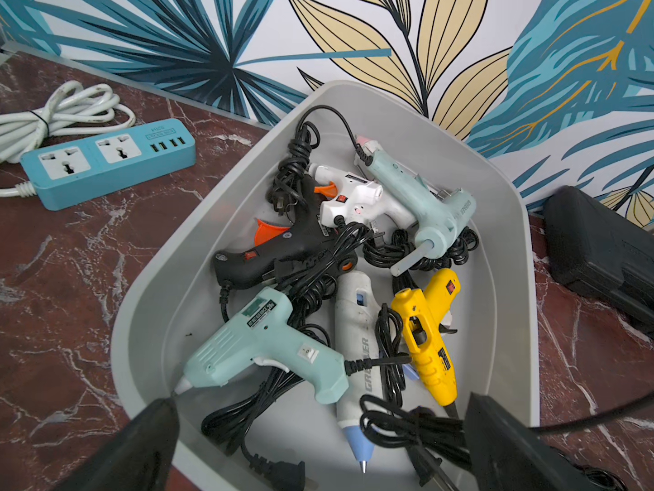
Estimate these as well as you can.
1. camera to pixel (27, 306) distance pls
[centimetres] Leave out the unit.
25.2
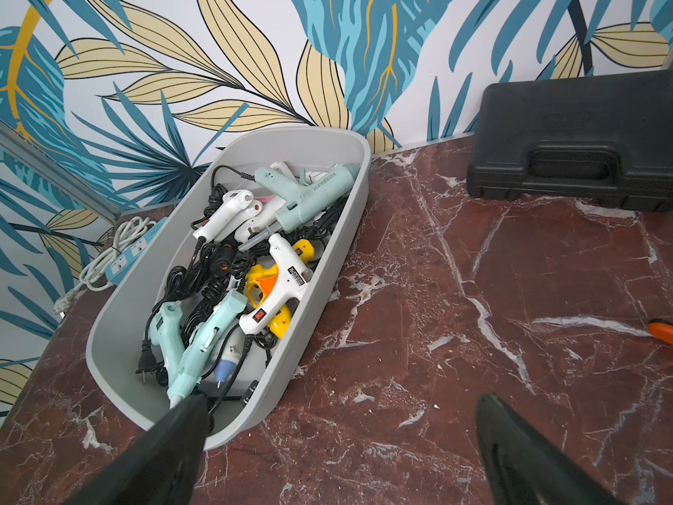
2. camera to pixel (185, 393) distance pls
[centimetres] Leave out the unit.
34.1
